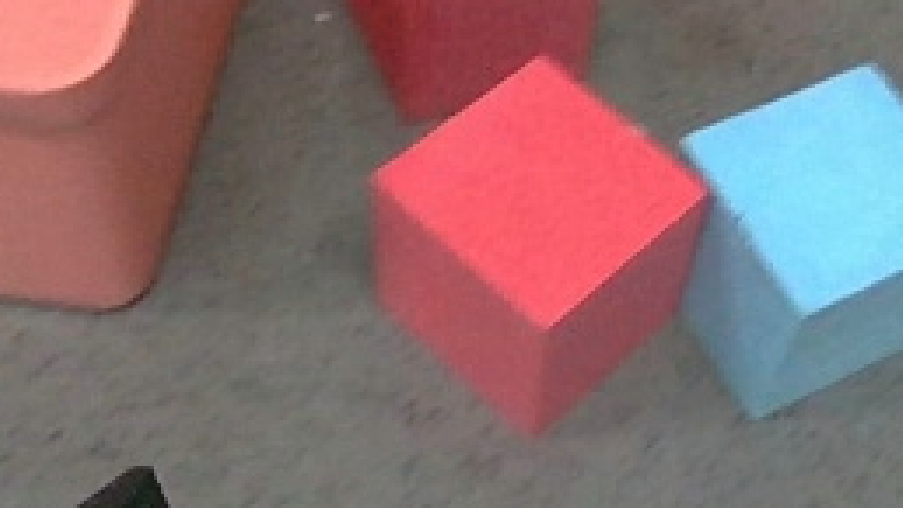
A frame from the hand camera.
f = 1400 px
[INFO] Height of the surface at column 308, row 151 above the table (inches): 0.0
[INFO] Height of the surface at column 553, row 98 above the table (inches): 2.4
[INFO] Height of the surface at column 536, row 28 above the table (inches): 1.3
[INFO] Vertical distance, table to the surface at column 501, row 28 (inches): 1.4
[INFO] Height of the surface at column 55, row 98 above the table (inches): 4.0
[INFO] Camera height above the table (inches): 12.9
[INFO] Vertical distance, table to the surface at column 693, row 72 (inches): 0.0
